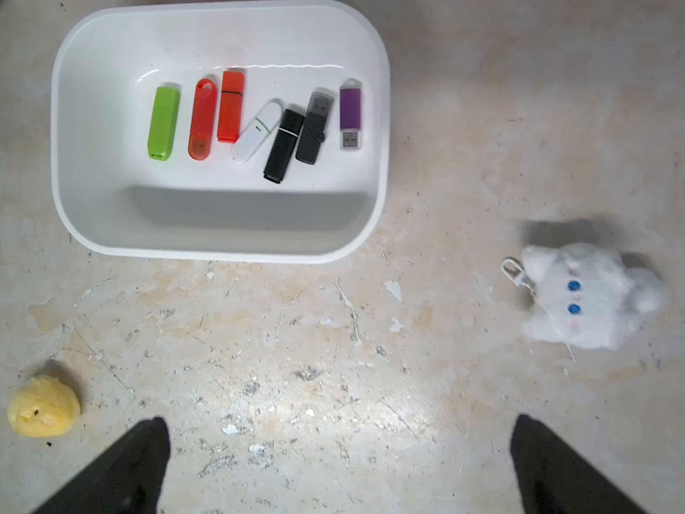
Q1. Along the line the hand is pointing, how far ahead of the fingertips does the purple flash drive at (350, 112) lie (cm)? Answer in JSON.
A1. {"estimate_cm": 23.9}

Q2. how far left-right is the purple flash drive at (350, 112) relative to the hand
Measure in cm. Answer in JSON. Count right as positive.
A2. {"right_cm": 1.9}

